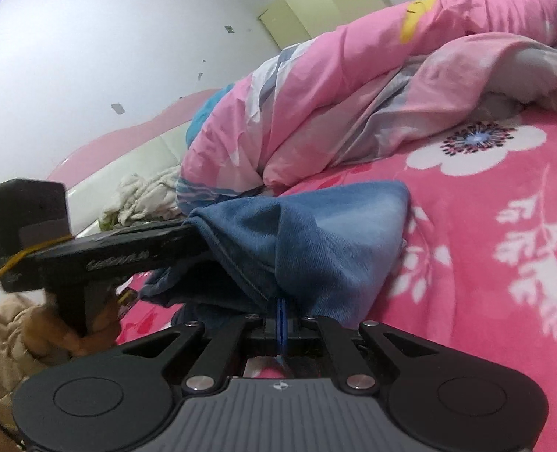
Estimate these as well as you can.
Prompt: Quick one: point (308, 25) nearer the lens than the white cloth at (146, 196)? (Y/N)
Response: N

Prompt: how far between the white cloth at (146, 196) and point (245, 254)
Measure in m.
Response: 0.936

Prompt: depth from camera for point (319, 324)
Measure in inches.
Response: 3.7

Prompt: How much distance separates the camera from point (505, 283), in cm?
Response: 12.2

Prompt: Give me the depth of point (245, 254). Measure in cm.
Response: 14.1

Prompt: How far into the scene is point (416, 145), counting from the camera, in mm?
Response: 445

